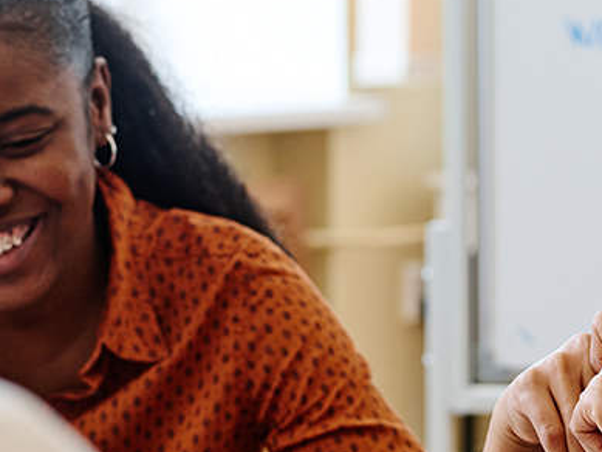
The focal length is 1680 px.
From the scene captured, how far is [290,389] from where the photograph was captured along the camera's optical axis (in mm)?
1652

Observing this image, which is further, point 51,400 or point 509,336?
point 509,336

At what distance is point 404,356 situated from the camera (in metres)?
5.05

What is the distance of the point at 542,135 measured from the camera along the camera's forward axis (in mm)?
2561

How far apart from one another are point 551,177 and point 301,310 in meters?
0.96

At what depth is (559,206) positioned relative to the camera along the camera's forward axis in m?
2.55

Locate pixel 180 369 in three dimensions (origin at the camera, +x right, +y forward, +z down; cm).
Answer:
(-12, 169, 14)

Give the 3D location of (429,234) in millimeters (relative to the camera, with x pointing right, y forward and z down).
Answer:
(201, 2645, 13)

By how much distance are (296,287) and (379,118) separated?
319 centimetres

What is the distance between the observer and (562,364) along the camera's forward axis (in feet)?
4.50

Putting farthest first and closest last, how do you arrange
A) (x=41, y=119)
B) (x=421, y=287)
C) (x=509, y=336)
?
(x=421, y=287) → (x=509, y=336) → (x=41, y=119)

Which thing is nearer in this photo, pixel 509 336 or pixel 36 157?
pixel 36 157

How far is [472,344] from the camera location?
102 inches

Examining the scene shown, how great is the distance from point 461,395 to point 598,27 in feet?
1.97

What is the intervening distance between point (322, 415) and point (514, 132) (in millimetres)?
1045

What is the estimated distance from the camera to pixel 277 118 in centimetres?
451

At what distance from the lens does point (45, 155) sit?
1.66 m

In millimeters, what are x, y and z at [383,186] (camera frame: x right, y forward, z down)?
(240, 4961, -116)

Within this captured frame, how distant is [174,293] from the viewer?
1727 millimetres

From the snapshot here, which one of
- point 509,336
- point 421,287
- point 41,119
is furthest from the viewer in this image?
point 421,287

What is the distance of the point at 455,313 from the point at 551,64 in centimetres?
41

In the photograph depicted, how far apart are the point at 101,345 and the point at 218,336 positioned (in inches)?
4.5
